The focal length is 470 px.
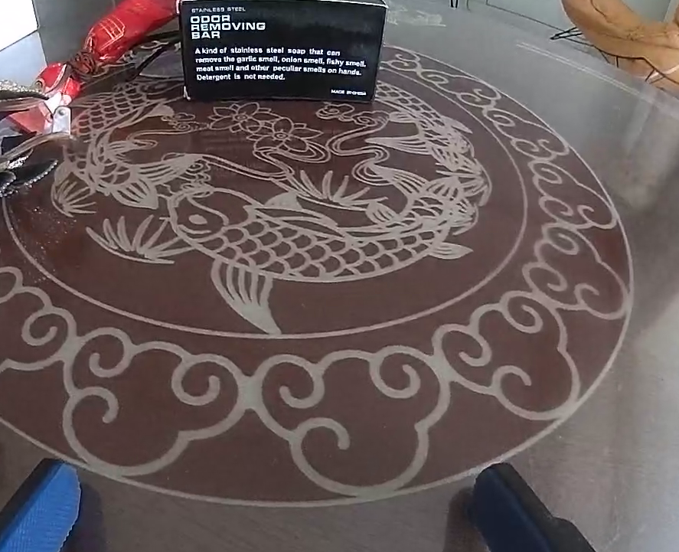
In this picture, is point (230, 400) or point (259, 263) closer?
point (230, 400)

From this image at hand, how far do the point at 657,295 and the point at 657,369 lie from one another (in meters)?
0.045

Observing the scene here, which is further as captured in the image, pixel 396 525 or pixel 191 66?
pixel 191 66

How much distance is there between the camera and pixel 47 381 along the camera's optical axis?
0.409 feet

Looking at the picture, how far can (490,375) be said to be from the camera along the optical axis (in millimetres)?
146

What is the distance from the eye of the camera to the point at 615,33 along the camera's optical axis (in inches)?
55.88

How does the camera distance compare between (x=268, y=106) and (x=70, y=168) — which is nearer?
(x=70, y=168)

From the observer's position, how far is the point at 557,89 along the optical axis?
13.29 inches

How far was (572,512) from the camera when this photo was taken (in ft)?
0.381

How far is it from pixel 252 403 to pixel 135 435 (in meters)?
0.035

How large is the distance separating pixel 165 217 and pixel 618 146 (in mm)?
298

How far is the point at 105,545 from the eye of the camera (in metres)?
0.096

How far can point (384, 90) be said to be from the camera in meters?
0.277

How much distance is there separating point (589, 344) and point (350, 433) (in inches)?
3.94

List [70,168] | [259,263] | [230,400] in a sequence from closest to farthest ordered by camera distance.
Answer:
[230,400]
[259,263]
[70,168]

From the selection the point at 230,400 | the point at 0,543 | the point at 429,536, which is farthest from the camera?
the point at 230,400

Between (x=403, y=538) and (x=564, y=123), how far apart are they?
287 mm

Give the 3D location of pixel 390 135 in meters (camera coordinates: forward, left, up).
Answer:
(0.239, -0.028, 0.074)

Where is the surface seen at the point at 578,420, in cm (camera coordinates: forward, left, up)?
(13.8, -8.1, -4.5)

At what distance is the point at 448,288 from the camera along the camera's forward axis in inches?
6.66

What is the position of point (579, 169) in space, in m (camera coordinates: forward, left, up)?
(0.247, -0.141, 0.065)

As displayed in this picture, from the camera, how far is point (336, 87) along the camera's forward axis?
25.1 cm

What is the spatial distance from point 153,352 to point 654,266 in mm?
229
